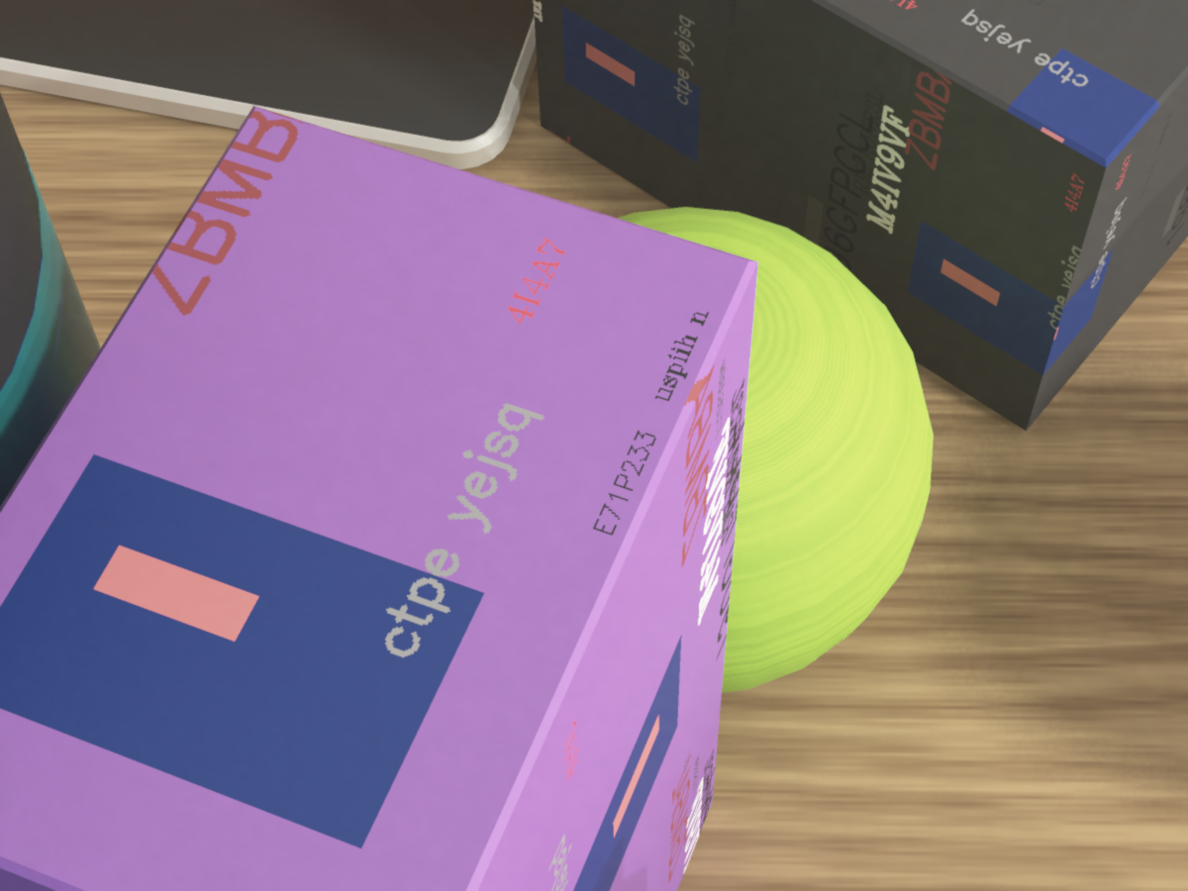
Question: How far is the surface at 89,381 from me, looking through this camera? [millimetres] Reply in plain English.
Answer: Close to 216 mm.

Question: Let me know the depth of the surface at 632,220. [millimetres] Reply in plain English.
Answer: It's 340 mm away.

Question: Kindly provide the distance between the surface at 750,267 and the surface at 854,458. [millimetres] Reply in plain English.
Answer: About 100 mm.

Question: Distance of the surface at 703,120 from the lens? [millimetres] Reply in plain English.
Answer: The surface at 703,120 sits about 393 mm away.

Question: Order the surface at 854,458 and the surface at 573,481 by distance to the camera: which is closest? Reply in plain English.
Answer: The surface at 573,481 is closer.

Question: what is distance between the surface at 703,120 and the surface at 573,481
[millimetres] Reply in plain English.
Answer: I get 196 mm.

Question: How far is the surface at 750,267 from where the picture was taken? [millimetres] Reply in plain English.
Answer: About 223 mm.

Question: The surface at 1126,310 is how far from the camera? [millimetres] Reply in plain English.
Answer: 408 mm.

